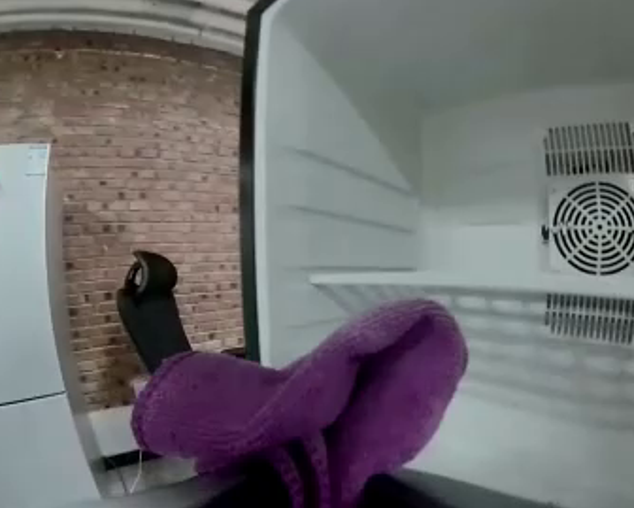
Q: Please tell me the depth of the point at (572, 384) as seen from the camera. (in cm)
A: 18.7
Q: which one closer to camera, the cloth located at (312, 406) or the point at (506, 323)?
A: cloth located at (312, 406)
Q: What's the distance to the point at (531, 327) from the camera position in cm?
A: 22.5
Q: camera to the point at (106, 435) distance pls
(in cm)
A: 107.8
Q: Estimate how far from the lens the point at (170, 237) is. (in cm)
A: 147.5
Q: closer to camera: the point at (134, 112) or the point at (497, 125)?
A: point at (497, 125)
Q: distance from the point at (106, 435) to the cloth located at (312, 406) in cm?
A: 170.5
